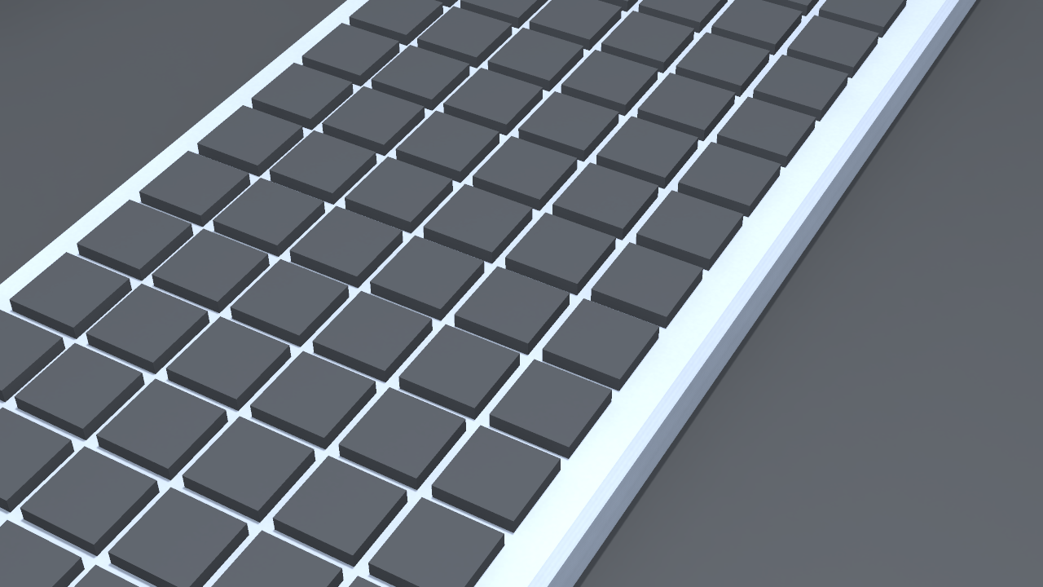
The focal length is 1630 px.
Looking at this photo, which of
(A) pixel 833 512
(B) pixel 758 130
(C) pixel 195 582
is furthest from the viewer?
(B) pixel 758 130

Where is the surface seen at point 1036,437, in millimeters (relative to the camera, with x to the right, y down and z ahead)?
(96, 27, 305)

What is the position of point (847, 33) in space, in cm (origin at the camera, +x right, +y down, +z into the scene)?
(7.5, -6.0, 37.7)

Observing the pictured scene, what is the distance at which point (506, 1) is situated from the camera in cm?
38.8

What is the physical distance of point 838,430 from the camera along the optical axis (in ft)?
1.005

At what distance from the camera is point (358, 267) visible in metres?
0.317

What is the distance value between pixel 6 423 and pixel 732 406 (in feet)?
0.436

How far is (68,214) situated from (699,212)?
138mm

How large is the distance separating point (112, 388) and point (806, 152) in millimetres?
152

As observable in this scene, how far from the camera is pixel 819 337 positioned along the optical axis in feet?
1.068

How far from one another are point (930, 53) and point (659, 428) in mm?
145

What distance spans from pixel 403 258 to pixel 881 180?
0.374ft

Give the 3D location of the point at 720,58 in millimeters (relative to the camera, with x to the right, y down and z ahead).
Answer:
(45, -53, 369)

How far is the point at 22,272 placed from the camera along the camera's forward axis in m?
0.321

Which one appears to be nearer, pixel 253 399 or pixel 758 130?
pixel 253 399

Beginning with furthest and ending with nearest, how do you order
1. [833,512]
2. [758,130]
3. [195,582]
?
[758,130], [833,512], [195,582]

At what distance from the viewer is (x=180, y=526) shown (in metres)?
0.268

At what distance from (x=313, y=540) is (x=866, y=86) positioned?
0.172 meters

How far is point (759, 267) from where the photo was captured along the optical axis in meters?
0.321

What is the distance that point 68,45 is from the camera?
40.6 centimetres

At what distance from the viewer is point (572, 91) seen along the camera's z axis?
1.187ft

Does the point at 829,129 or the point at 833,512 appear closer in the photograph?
the point at 833,512

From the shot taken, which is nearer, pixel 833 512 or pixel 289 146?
pixel 833 512
